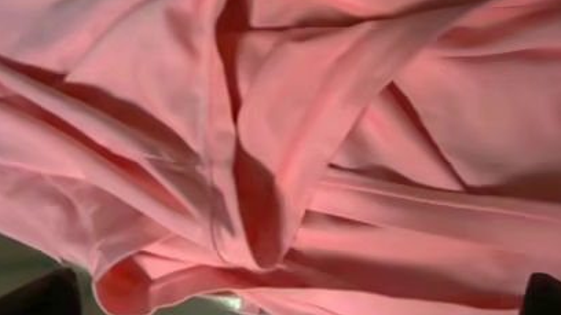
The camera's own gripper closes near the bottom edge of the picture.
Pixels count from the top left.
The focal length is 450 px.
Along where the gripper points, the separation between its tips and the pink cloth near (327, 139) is 0.118 metres.
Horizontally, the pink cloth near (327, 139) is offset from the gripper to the right.
